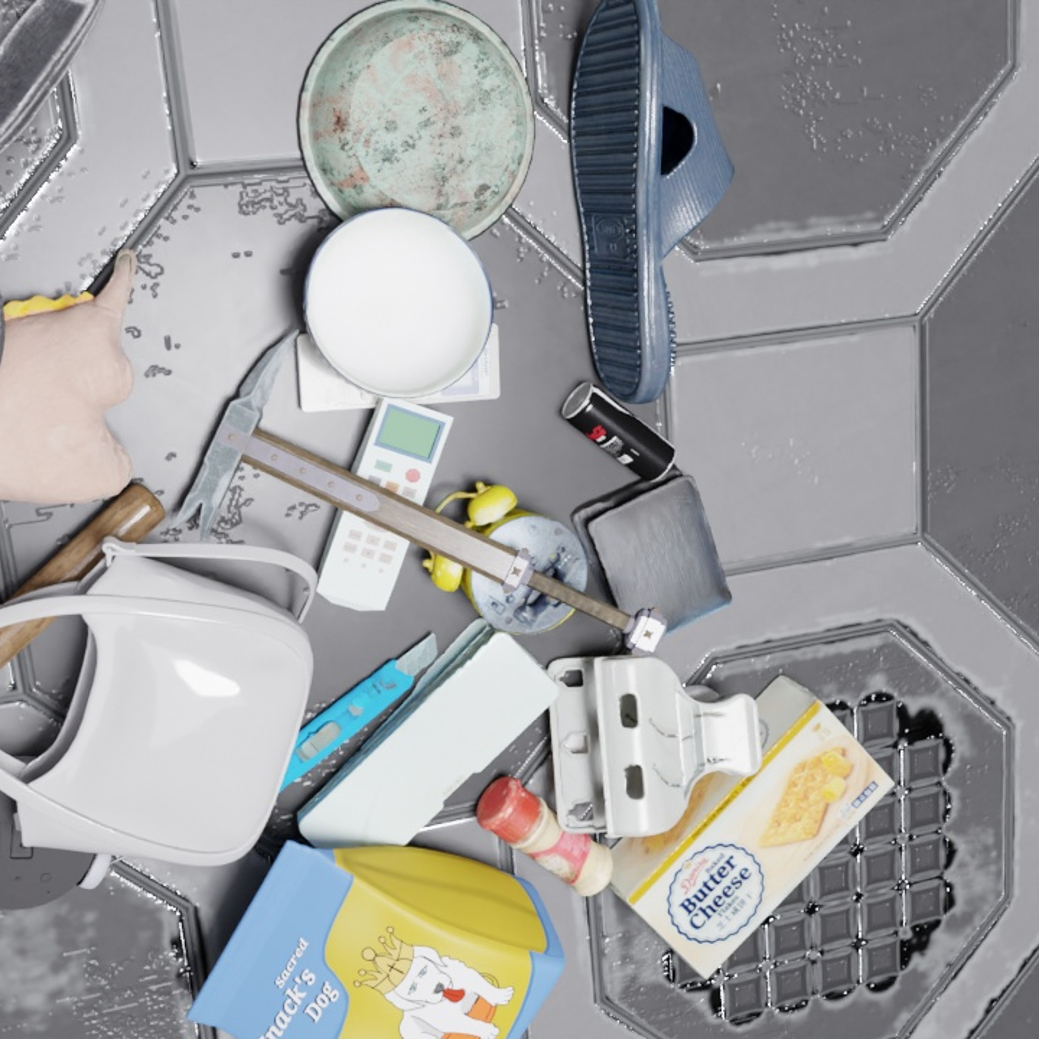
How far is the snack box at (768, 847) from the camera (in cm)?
99.3
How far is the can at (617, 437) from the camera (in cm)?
91.4
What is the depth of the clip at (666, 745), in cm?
92.3
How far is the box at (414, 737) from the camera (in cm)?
91.5
